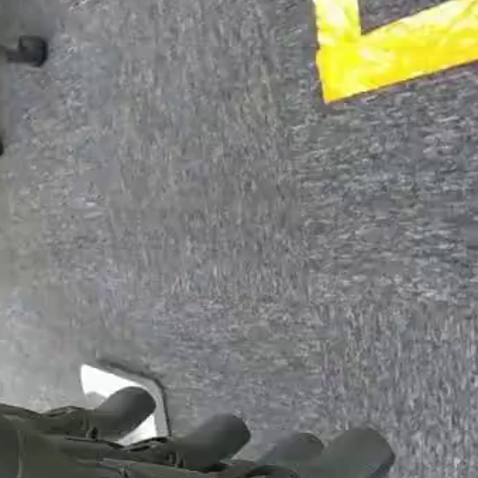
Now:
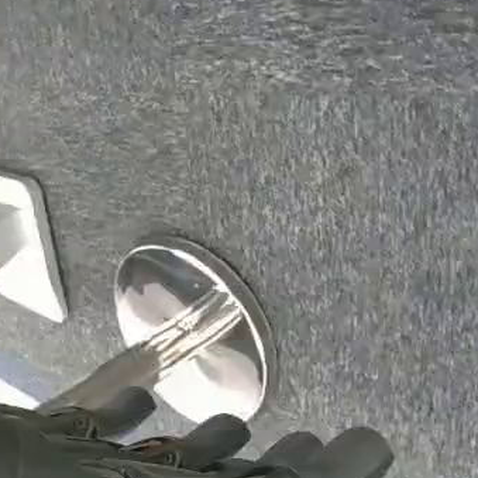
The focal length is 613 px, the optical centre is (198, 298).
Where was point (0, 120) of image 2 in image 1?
[124, 322]
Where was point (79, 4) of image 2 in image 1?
[209, 218]
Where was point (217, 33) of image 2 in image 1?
[356, 248]
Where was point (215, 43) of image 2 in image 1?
[353, 258]
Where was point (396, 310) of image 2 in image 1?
out of view
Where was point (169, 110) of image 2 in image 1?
[302, 323]
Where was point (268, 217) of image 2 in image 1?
[419, 445]
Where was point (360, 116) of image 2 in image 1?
out of view
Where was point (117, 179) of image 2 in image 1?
[242, 388]
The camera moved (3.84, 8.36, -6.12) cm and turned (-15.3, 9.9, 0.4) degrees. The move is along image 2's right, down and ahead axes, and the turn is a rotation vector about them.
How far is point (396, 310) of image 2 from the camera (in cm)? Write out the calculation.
Same point in image 1: out of view, so can't triangulate
Depth by eye: about 79.0 cm
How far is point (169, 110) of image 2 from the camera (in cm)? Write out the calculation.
Same point in image 1: (302, 323)
Lens distortion: small
With the camera's turn undone = (302, 323) rotated by (15.3, -9.9, -0.4) degrees = (195, 157)
Shift in y = 157 - 110 = 47 px
Pixels from centre = 157 - 298 = -141 px
Depth = (focal length * move down - pixels from centre * move ahead) / shift = (613 * 8.36 - (-141) * (-6.12)) / 47 = (5124.68 - 862.92) / 47 = 4261.76 / 47 = 90.7 cm
